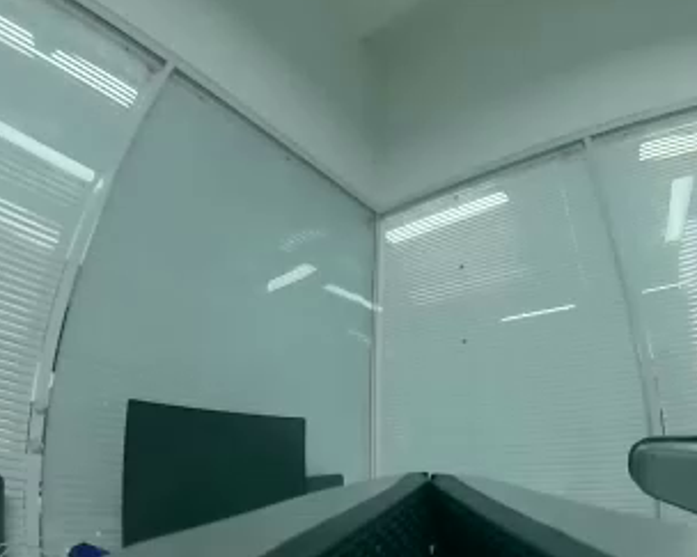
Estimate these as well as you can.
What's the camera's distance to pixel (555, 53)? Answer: It's 1.564 metres away.
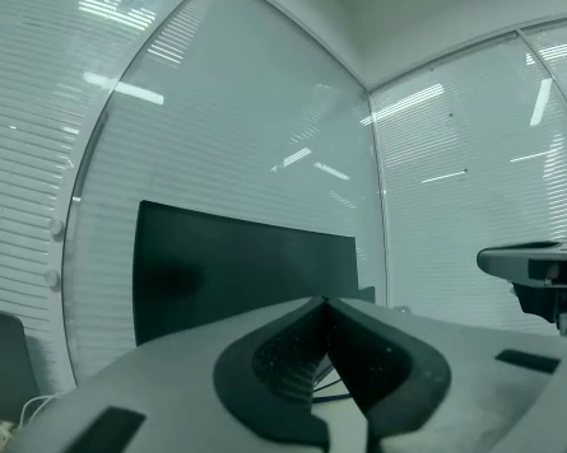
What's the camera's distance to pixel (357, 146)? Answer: It's 0.962 metres away.
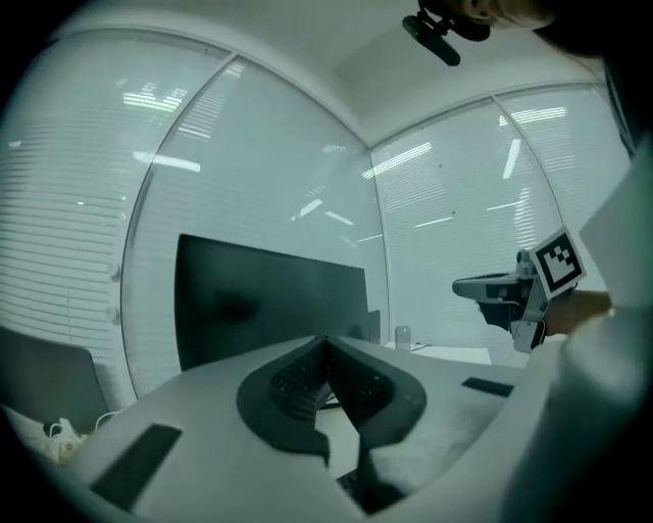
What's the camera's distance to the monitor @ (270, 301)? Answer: It's 0.251 metres away.
